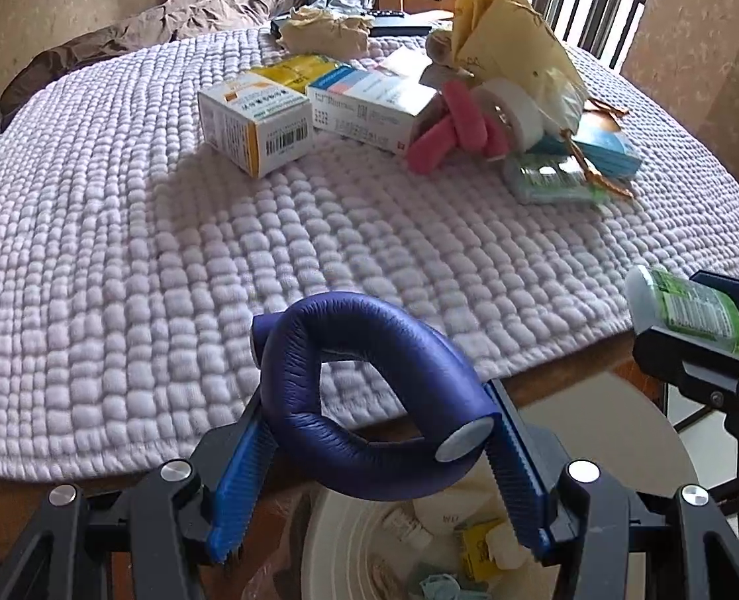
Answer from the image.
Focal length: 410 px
The spot at pixel column 107, row 521 has a depth from the camera of 0.06 meters.
From where the picture was taken, the spot at pixel column 615, row 34 is about 1.19 meters away.
In this image, the depth of the spot at pixel column 702, row 289 is roughly 0.13 meters.
